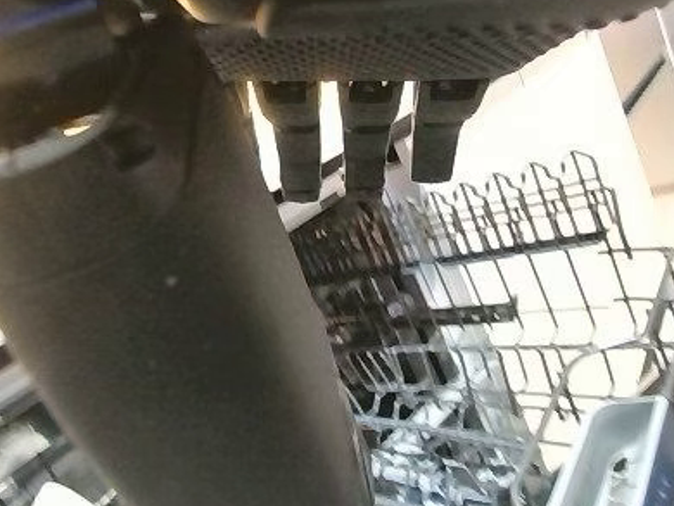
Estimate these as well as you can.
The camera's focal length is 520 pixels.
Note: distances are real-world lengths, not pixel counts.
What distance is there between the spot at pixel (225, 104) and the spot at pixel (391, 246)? 21in
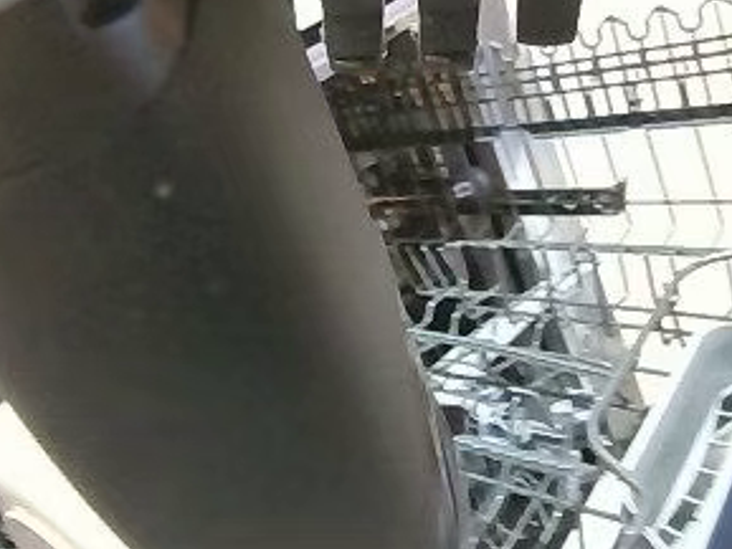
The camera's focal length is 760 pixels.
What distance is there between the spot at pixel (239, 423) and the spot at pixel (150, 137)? 1in
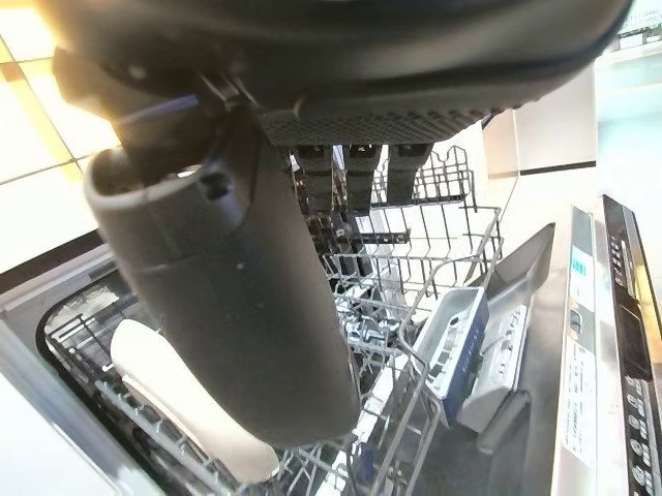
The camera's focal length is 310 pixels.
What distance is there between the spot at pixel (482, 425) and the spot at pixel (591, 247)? 9in
